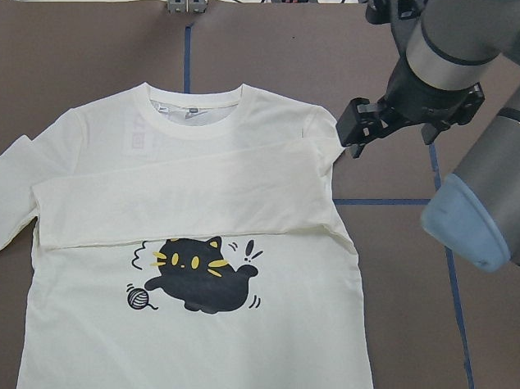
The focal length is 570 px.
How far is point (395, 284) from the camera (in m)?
0.855
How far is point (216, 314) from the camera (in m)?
0.827
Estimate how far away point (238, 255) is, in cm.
86.1
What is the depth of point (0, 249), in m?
0.862
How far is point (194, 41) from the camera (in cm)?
101.6
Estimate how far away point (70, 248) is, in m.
0.862
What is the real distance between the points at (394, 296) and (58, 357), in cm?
49.6
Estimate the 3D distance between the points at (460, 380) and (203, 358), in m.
0.361
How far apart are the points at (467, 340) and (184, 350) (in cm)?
40.7
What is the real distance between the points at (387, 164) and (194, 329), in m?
0.418
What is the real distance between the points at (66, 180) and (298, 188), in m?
0.361
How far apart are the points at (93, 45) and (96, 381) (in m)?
0.592
